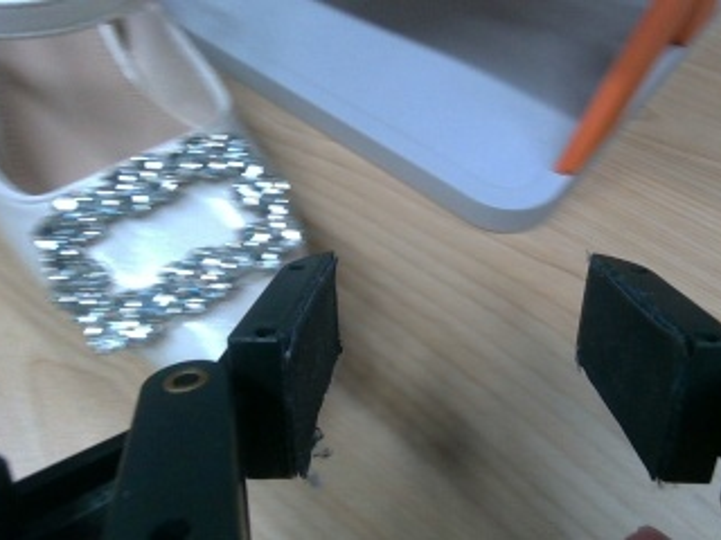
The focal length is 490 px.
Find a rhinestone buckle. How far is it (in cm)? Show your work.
Position in the image: (122, 318)
Edges: (53, 295), (276, 177)
Apparent size = √((276 − 53)² + (295 − 177)²) = 252 px
Real size ≈ 6.2 cm
Depth = focal length × real size ÷ apparent size = 490 × 6.2 ÷ 252 = 12.1 cm
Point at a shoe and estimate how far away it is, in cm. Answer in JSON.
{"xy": [122, 174], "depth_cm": 12.4}
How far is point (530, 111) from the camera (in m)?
0.192
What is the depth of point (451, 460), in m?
0.130
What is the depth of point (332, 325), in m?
0.091
